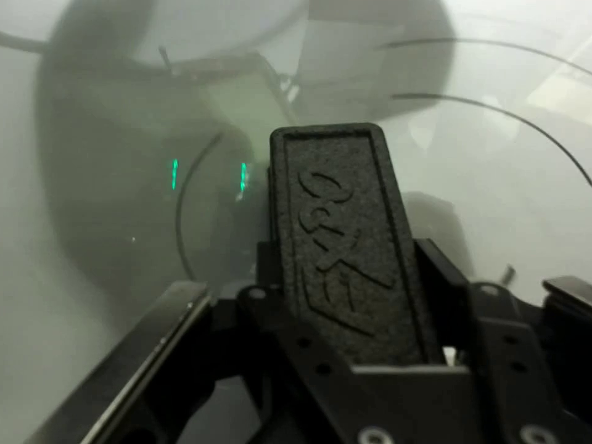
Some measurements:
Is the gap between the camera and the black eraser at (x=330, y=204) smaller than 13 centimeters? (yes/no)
No
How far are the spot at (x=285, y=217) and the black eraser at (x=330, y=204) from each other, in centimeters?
1.8 centimeters
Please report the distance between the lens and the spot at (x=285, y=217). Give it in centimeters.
16.3 centimeters
